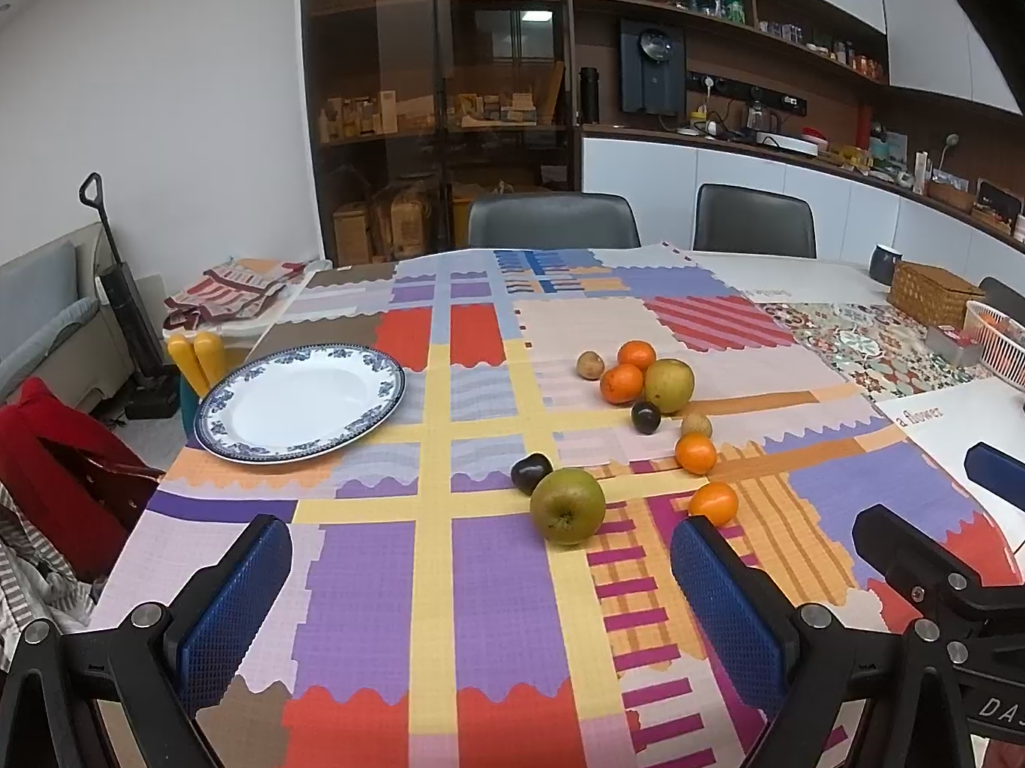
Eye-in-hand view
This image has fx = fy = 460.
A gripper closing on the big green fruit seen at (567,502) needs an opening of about 4.6 cm.
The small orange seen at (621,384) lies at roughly 39.6 cm from the camera.
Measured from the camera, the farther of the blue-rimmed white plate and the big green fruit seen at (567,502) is the blue-rimmed white plate.
